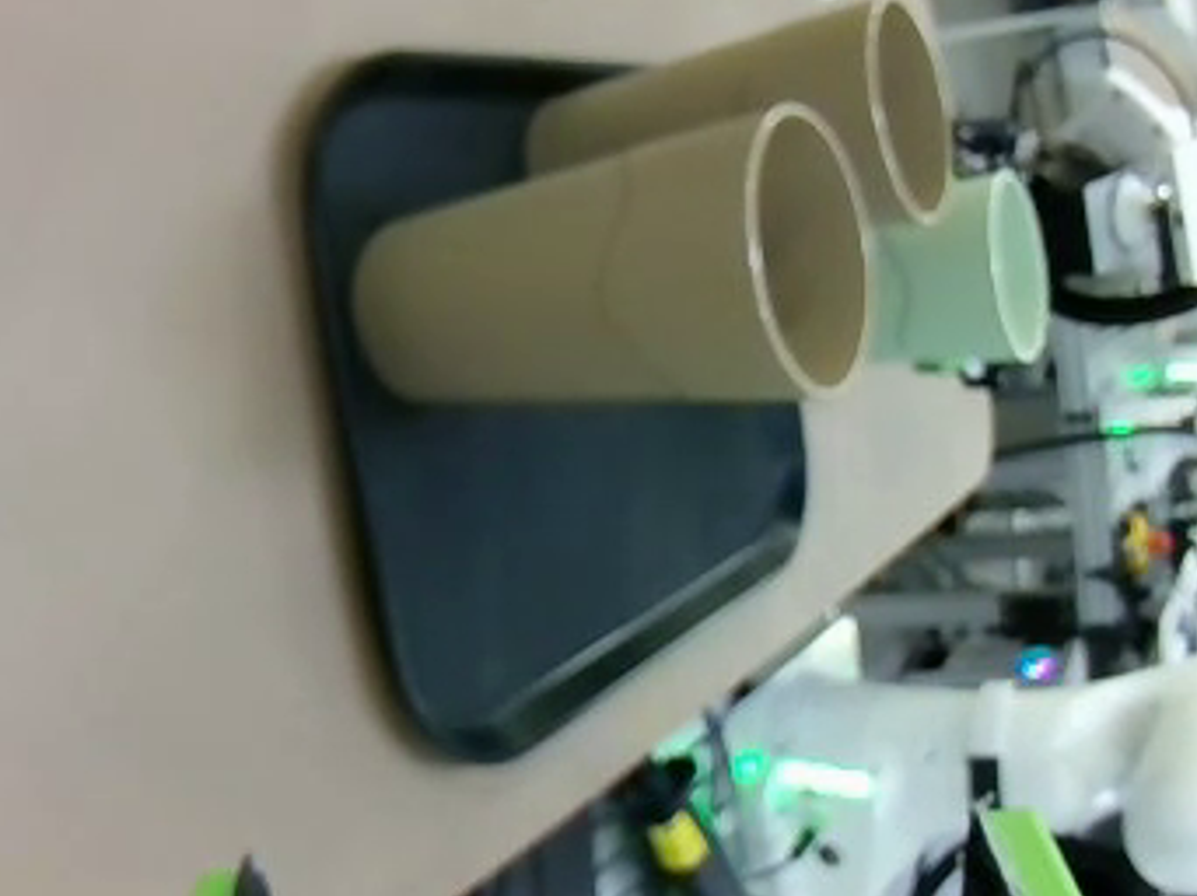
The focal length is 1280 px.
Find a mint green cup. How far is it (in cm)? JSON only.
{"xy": [964, 292], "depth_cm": 53.0}
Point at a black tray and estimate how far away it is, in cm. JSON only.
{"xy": [544, 544], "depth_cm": 50.8}
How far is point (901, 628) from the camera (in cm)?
280.3
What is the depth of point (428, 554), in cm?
45.3
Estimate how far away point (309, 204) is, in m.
0.418
